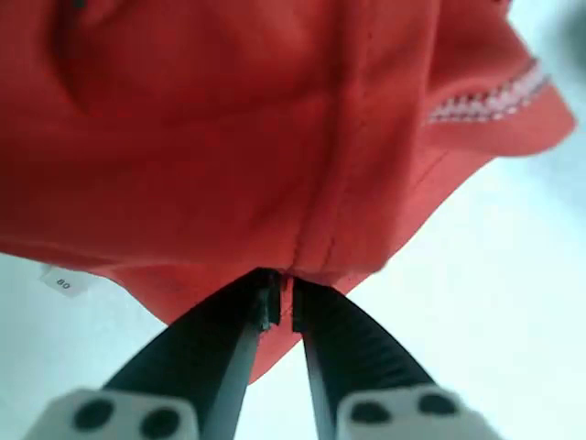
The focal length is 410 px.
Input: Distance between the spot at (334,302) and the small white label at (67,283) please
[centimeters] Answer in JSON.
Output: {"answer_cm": 10.0}
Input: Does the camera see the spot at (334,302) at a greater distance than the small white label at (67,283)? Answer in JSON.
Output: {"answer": false}
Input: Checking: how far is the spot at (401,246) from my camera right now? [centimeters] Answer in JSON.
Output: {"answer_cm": 15.4}
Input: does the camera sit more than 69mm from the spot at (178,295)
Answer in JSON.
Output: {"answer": true}
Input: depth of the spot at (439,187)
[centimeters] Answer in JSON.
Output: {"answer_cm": 14.5}
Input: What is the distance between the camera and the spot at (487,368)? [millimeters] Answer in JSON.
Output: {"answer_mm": 170}
